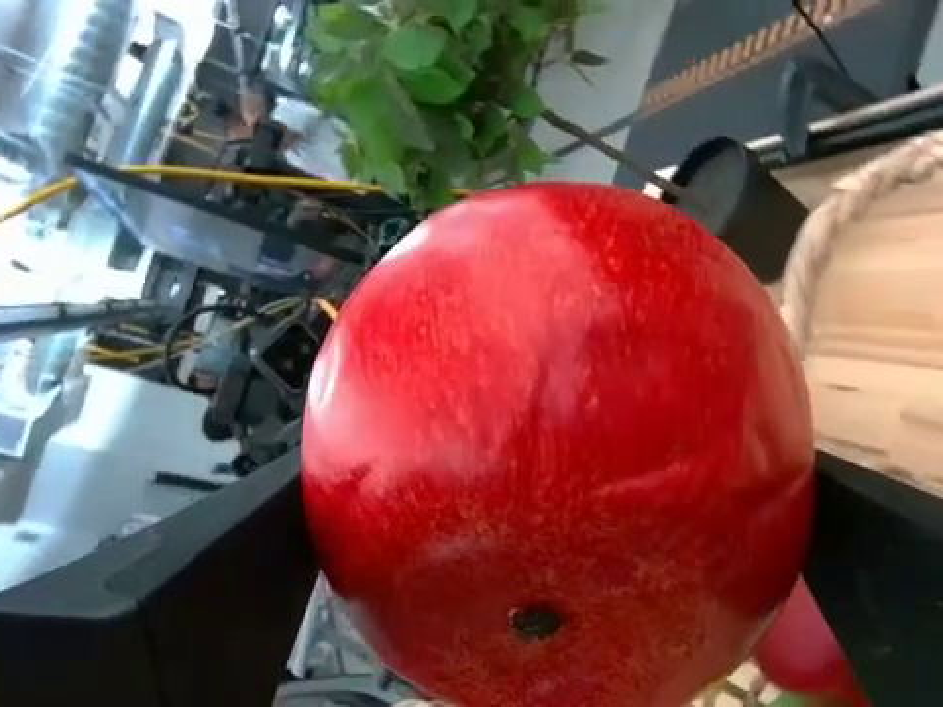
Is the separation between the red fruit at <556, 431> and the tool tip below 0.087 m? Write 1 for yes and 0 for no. 1
